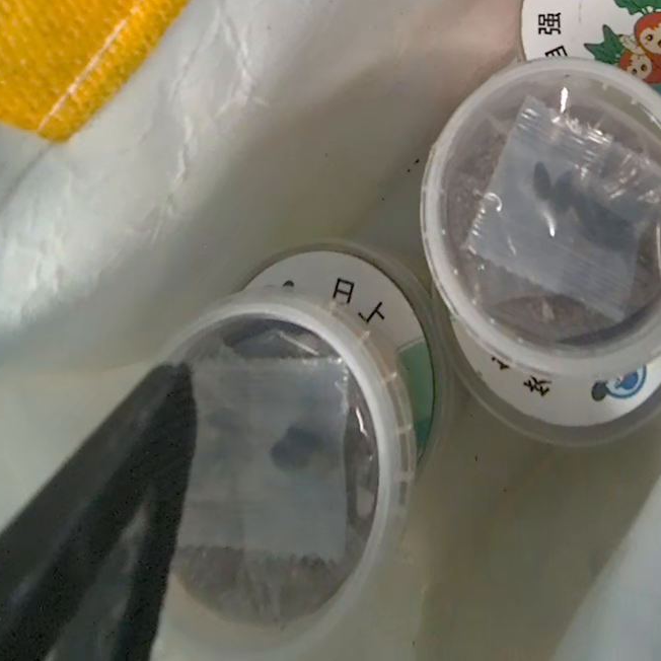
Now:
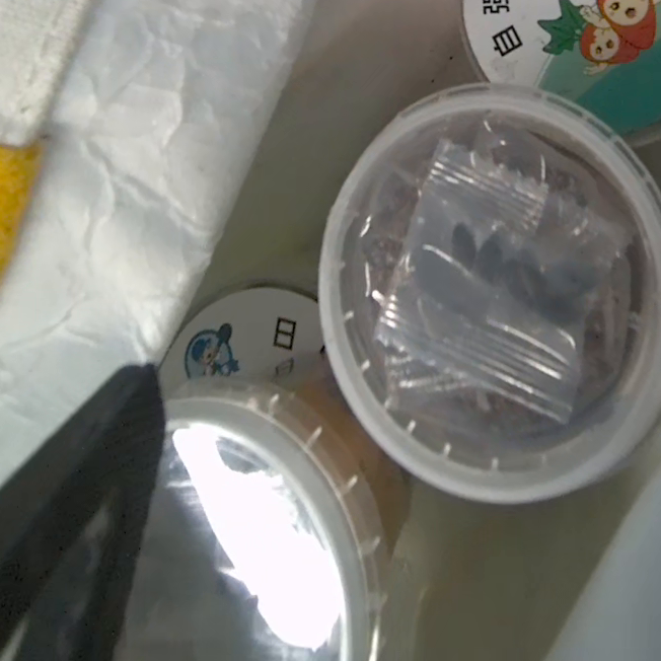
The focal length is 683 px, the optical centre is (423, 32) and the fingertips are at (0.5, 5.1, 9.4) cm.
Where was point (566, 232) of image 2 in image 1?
[626, 172]
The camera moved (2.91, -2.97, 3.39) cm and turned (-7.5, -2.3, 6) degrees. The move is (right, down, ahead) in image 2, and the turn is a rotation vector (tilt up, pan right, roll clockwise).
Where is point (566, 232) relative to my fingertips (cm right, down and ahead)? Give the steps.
In image 1: (626, 172)
Lens distortion: small
With the camera's turn undone = (626, 172) rotated by (7.5, 2.3, -6) degrees = (662, 59)
Shift in y = 59 - 232 = -173 px
Pixels from centre = 59 - 32 = 27 px
Depth = (focal length * move down - pixels from centre * move ahead) / shift = (683 * (-2.97) - 27 * 3.39) / (-173) = (-2028.51 - 91.53) / (-173) = -2120.04 / (-173) = 12.3 cm
Right of the camera ~ 2.6 cm
Down from the camera ~ 3.4 cm
Offset = (right, down, depth) - fingertips = (2.6, 3.4, 12.3) - (0.5, 5.1, 9.4) = (2.1, -1.7, 2.9) cm
Would closing now pinch that exact spot? no
